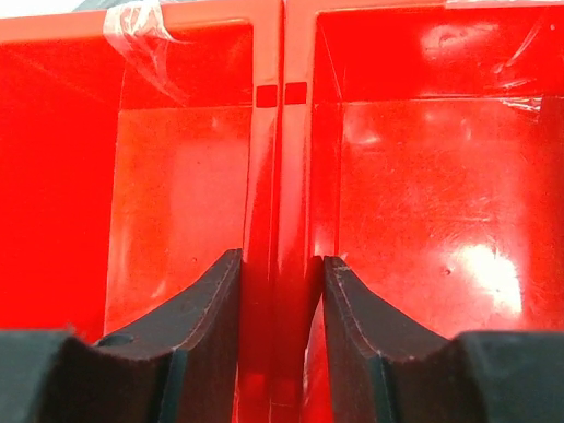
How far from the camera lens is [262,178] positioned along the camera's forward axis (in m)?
0.129

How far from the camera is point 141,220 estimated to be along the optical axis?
0.711 feet

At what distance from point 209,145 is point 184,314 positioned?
132 millimetres

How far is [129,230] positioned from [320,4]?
14.4cm

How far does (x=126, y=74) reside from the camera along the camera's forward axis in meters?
0.175

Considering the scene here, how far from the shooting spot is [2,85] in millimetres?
160

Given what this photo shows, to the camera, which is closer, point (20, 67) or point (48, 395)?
point (48, 395)

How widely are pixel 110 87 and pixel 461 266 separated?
17.1 centimetres

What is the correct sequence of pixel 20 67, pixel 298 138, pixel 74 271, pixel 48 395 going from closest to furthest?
pixel 48 395 < pixel 298 138 < pixel 20 67 < pixel 74 271

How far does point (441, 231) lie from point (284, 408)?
0.346 ft

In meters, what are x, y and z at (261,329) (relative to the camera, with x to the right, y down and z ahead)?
(-0.006, 0.035, 0.125)

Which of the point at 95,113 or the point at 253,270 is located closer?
the point at 253,270

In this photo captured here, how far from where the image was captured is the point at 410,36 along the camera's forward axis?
0.137 m

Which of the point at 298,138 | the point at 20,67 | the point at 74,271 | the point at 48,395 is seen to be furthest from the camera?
the point at 74,271

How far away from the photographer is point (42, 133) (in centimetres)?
17.6

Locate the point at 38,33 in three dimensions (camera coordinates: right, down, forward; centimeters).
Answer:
(-8.6, -6.3, 15.2)

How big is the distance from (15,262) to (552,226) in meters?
0.218

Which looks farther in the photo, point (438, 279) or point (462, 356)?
point (438, 279)

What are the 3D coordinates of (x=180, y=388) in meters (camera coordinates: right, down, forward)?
(-0.014, 0.025, 0.060)

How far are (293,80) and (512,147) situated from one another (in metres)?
0.109

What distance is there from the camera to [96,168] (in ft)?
0.678

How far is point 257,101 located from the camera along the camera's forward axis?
13.2 cm

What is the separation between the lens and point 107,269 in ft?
0.709
